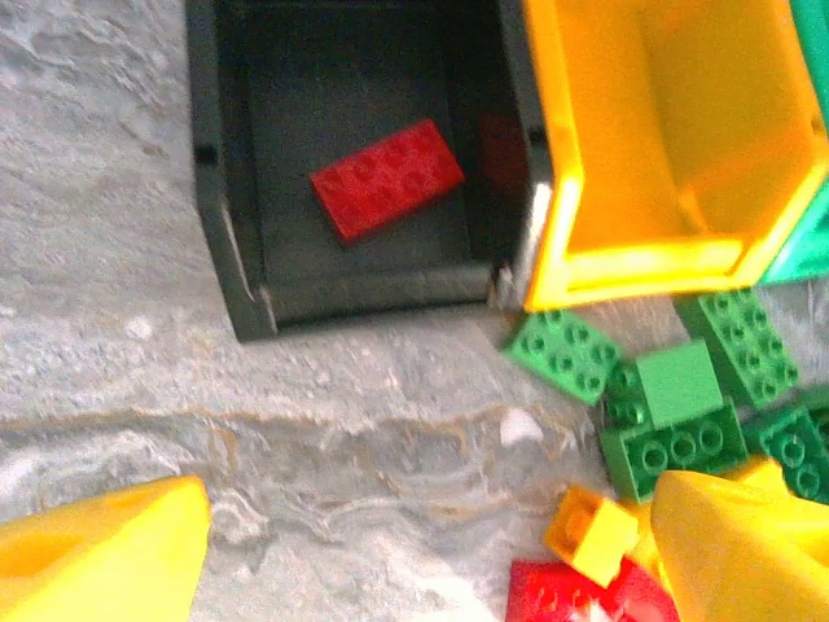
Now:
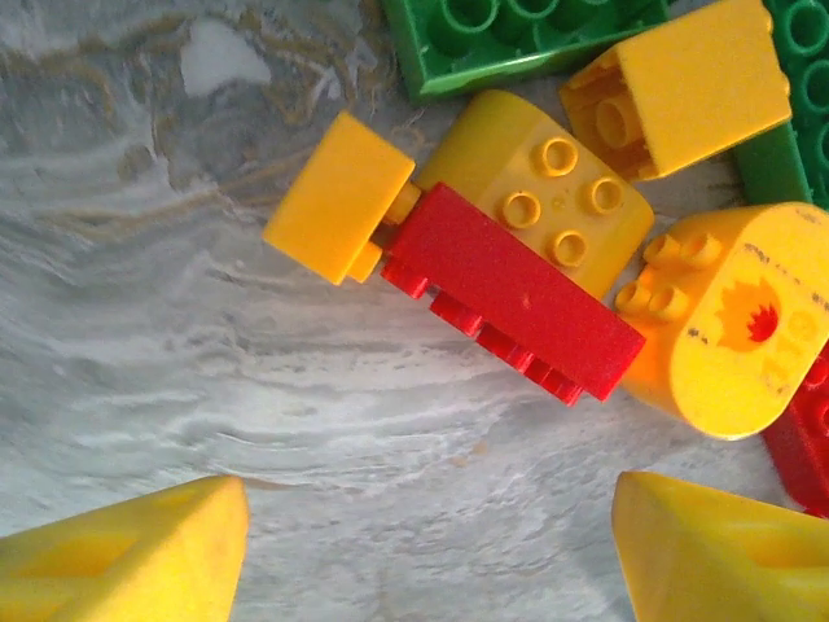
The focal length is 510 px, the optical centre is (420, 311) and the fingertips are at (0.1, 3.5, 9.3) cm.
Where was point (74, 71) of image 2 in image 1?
[450, 431]
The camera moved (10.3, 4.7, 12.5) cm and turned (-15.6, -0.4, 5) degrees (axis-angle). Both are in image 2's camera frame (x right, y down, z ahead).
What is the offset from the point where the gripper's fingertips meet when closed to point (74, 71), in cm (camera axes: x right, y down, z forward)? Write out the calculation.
Same point in image 1: (450, 431)
Lens distortion: small
Corrected for the turn = (450, 431) rotated by (15.6, 0.4, -5) degrees = (457, 287)
Shift in x = 457 - 74 = 383 px
Pixels from centre = 457 - 420 = 37 px
Depth = (focal length * move right - pixels from centre * move ahead) / shift = (510 * 10.3 - 37 * 12.5) / 383 = (5253 - 462.5) / 383 = 4790.5 / 383 = 12.5 cm
Right of the camera: about -8.6 cm
Down from the camera: about -6.0 cm
From the fingertips = (right, down, depth) - fingertips = (-8.6, -6.0, 12.5) - (0.1, 3.5, 9.3) = (-8.7, -9.5, 3.2) cm
Between the fingers? no
